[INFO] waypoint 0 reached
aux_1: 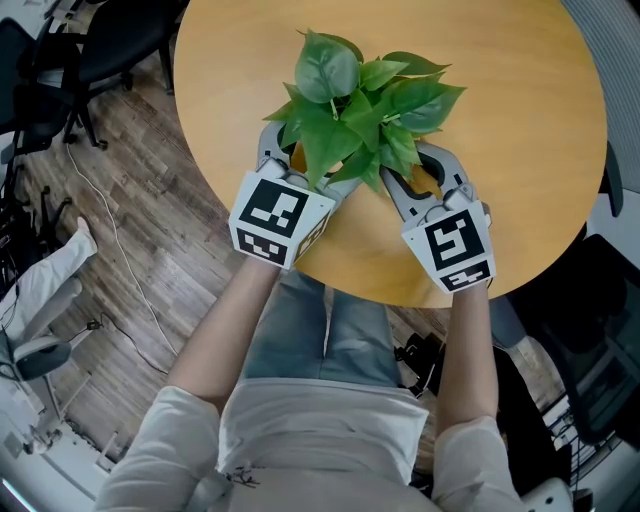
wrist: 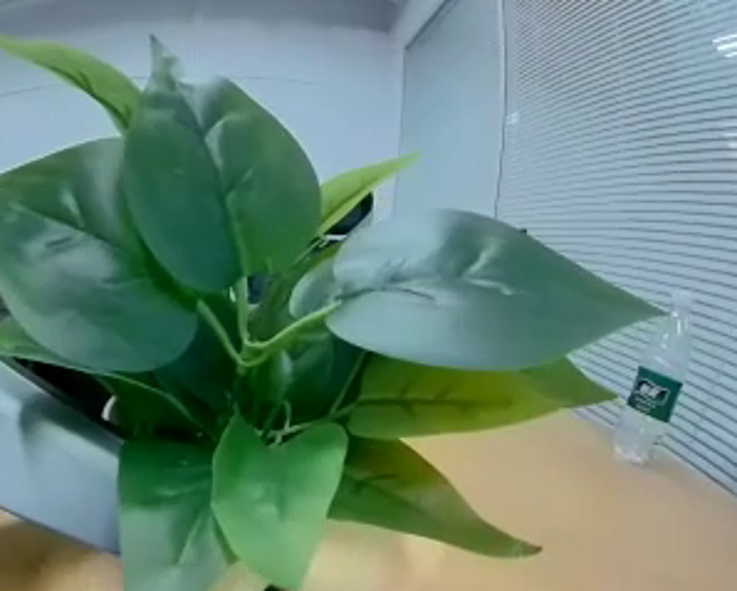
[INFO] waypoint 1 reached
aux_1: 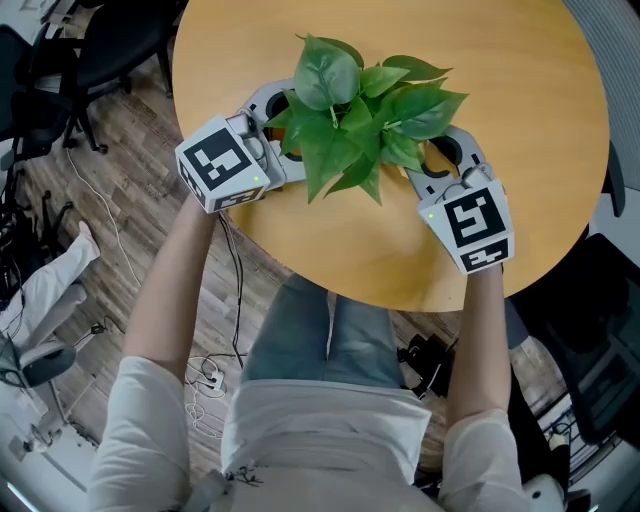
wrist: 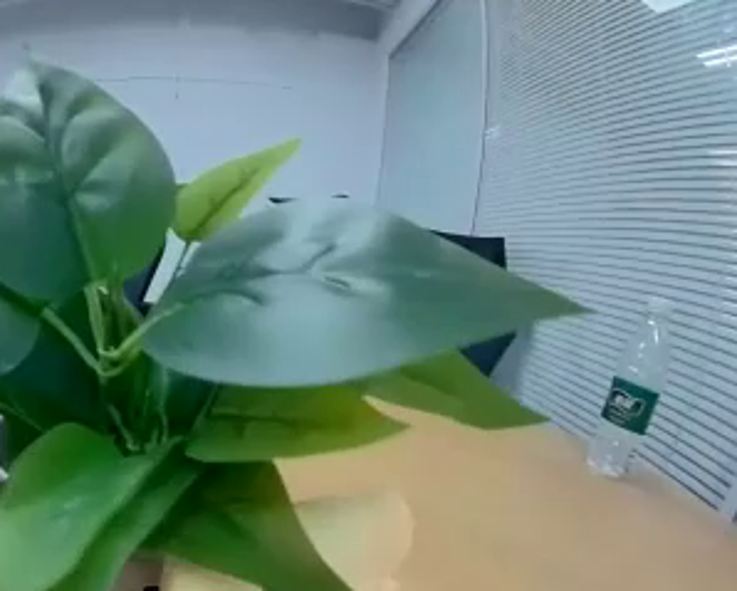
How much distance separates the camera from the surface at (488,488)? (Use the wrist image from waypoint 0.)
13.0 inches
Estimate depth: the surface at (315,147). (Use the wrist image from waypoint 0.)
102.4 inches
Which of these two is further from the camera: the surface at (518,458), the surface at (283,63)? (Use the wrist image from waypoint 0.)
the surface at (283,63)
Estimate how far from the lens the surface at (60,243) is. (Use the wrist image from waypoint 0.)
3.1 inches
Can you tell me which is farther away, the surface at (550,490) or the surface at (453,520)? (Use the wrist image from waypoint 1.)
the surface at (550,490)
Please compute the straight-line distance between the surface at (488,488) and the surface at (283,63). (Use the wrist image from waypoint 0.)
114.4 inches
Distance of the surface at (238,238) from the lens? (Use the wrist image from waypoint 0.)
3.9 inches
